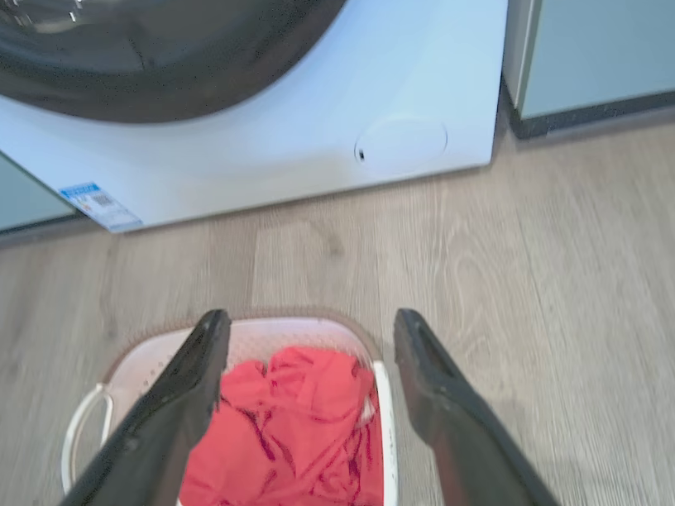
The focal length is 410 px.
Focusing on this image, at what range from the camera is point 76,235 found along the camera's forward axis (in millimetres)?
738

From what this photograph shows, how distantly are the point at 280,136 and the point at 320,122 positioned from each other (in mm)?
53

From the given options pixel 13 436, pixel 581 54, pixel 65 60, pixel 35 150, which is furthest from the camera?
pixel 13 436

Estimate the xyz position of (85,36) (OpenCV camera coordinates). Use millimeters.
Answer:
(-230, -198, 348)

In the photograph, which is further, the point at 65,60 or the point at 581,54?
the point at 581,54

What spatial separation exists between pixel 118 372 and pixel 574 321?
1.613 ft

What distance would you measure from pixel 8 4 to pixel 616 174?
27.25 inches

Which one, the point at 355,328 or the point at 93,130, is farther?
the point at 93,130

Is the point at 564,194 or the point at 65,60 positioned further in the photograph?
the point at 564,194

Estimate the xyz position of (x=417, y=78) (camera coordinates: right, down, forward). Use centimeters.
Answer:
(8.1, -17.9, 42.1)

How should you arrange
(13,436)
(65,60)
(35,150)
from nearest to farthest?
(65,60), (35,150), (13,436)

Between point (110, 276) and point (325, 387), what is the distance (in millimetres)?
468

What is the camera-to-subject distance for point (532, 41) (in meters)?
0.409

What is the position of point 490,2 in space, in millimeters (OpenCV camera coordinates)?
(132, -218, 357)

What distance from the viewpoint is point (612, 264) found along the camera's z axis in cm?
48.7

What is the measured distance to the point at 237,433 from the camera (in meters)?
0.416

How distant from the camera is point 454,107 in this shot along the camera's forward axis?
0.461 m

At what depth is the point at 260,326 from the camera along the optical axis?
40.3cm

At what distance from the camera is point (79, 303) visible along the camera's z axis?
658 mm

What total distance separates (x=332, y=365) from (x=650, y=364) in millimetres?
326

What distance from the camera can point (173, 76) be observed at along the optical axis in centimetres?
36.9

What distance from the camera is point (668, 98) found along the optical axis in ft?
1.618

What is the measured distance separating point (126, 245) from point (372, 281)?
0.445 metres
